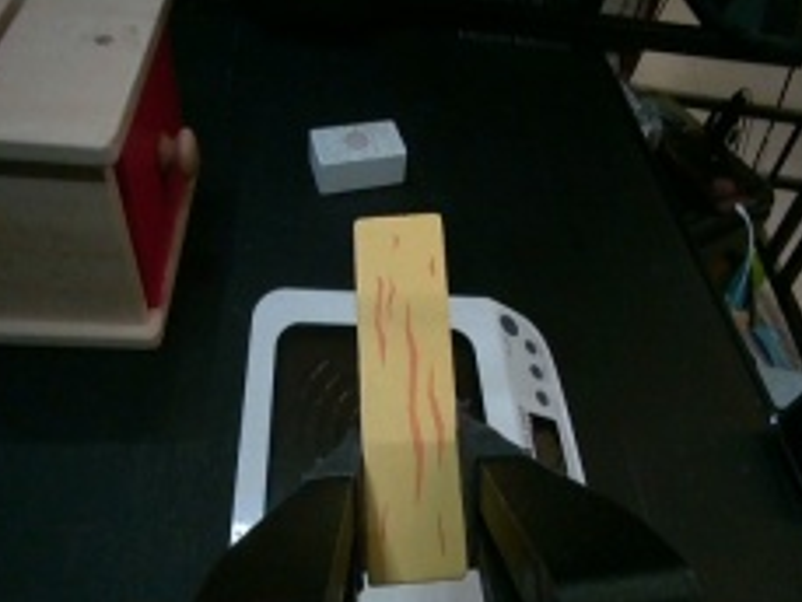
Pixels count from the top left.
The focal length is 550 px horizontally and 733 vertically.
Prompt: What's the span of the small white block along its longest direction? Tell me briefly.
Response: Around 71 mm long.

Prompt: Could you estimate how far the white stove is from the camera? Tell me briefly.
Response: The white stove sits about 295 mm away.

